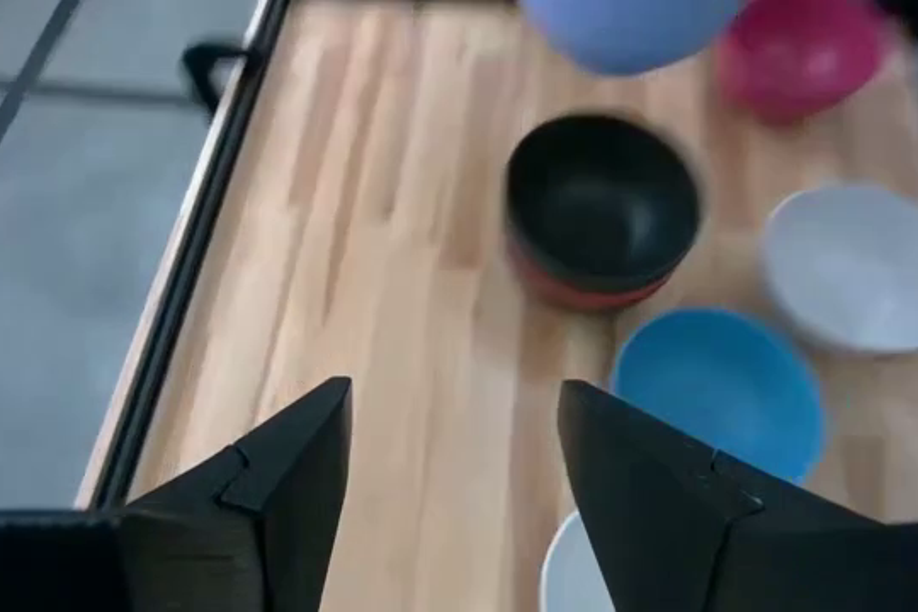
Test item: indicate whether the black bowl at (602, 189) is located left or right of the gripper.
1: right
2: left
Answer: 1: right
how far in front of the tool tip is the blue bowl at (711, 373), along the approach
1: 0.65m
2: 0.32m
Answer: 2: 0.32m
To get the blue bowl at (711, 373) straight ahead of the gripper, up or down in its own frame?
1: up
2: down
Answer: 2: down
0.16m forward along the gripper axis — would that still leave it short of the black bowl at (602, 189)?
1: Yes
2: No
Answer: 1: Yes
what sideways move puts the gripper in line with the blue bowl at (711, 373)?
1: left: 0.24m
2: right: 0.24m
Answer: 2: right: 0.24m
